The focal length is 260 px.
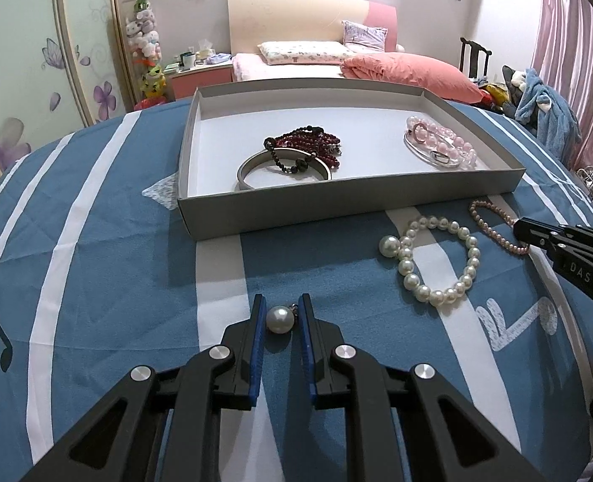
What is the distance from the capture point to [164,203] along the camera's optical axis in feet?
0.573

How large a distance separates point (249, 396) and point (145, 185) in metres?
0.193

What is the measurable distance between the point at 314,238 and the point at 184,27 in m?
2.231

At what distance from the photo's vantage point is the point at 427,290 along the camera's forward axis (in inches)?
5.17

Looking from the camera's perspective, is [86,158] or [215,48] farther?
[215,48]

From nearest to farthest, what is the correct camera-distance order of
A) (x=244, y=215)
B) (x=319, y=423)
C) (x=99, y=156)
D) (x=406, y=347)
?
(x=319, y=423) < (x=406, y=347) < (x=244, y=215) < (x=99, y=156)

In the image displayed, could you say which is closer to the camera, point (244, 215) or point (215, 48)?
point (244, 215)

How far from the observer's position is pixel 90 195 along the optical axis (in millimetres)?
180

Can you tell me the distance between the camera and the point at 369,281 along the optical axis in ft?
0.470

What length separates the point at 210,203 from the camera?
0.132 meters

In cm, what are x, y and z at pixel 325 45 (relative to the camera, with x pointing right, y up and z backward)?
(24.6, 149.6, -156.4)

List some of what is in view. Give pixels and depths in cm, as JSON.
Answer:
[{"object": "big single pearl", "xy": [280, 320], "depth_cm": 11.8}, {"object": "striped table", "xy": [115, 259], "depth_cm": 14.1}, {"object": "grey tray", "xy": [325, 211], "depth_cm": 16.0}]

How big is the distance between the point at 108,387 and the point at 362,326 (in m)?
0.139

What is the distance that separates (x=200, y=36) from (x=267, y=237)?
2.202 m

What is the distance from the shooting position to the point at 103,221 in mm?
161

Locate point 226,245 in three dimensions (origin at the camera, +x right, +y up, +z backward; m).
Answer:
(-0.042, -0.003, -0.153)

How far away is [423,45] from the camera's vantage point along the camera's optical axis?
1877mm

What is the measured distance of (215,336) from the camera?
0.118 meters
